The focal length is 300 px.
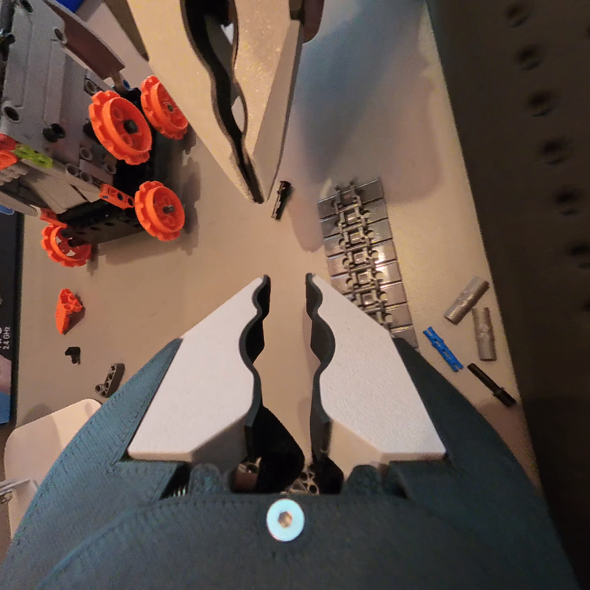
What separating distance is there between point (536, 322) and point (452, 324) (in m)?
0.03

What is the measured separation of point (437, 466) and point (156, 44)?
16.0 centimetres

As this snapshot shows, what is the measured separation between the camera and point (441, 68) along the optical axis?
0.17 metres

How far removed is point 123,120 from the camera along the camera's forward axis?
0.19 meters

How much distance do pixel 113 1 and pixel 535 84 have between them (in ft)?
0.55

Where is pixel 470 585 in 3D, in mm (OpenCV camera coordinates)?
(25, 41, 41)

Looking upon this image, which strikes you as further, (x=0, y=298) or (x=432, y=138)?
(x=0, y=298)

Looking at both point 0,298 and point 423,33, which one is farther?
point 0,298

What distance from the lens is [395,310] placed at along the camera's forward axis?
0.16 meters

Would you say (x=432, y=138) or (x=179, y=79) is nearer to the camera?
(x=179, y=79)

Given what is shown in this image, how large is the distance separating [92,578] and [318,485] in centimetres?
14.8

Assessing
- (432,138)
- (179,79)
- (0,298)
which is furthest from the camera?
(0,298)

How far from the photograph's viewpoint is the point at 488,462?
0.06m

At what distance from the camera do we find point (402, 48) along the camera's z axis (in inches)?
7.22

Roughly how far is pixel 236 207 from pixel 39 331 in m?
0.25

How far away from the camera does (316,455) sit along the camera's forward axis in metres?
0.16

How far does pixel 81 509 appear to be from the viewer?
0.05 meters

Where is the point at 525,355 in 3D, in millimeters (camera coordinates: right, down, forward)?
(98, 27, 129)

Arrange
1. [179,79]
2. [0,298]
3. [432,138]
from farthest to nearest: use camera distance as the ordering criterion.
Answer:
[0,298]
[432,138]
[179,79]

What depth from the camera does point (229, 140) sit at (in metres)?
0.13

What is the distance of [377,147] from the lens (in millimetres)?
182

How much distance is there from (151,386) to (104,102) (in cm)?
18.9

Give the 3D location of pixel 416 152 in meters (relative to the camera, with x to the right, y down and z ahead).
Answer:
(0.067, -0.077, 0.172)
